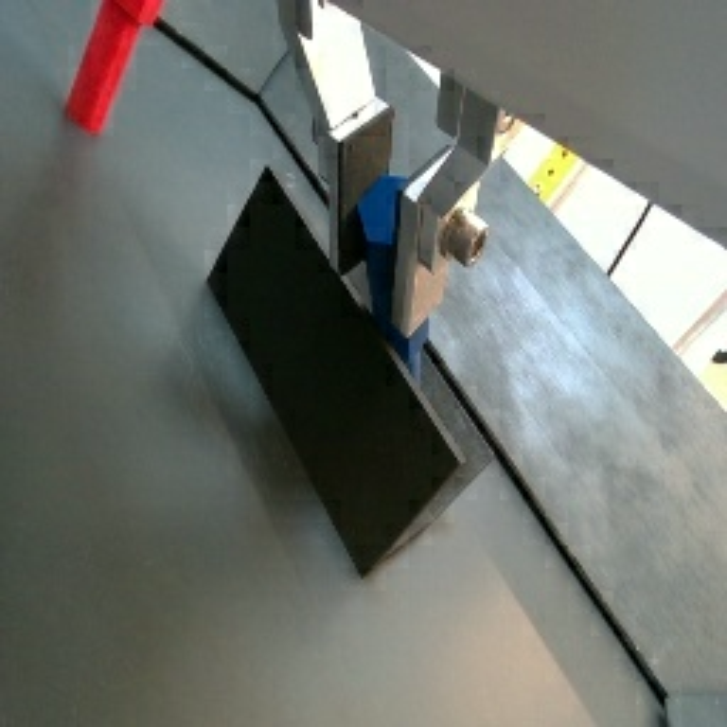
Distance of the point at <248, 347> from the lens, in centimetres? Estimated at 18.7 centimetres.
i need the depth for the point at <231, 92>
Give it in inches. The point at <231, 92> sits about 18.0 inches away.
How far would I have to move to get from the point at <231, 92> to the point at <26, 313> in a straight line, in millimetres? Best guess: 393 millimetres.
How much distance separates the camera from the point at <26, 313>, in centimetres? I'd estimate 12.1 centimetres.
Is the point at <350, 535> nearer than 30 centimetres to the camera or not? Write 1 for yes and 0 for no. 1
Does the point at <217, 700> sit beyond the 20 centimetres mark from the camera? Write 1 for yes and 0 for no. 0
